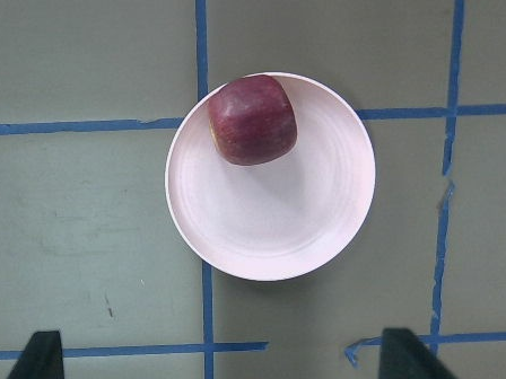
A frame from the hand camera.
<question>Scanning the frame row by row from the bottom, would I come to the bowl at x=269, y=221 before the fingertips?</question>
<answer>No.</answer>
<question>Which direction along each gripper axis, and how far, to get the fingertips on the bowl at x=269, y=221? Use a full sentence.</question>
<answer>In the end effector's own frame, reaching the bowl at x=269, y=221 takes a move of 6.7 cm right, 4.5 cm down and 36.9 cm forward.</answer>
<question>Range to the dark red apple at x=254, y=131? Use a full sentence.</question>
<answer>Relative to the camera, the dark red apple at x=254, y=131 sits at a depth of 43.5 cm.</answer>
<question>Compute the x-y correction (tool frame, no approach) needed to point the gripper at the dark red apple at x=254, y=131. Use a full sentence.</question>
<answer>Relative to where the gripper currently aims, the dark red apple at x=254, y=131 lies 4.2 cm right and 4.8 cm up.</answer>
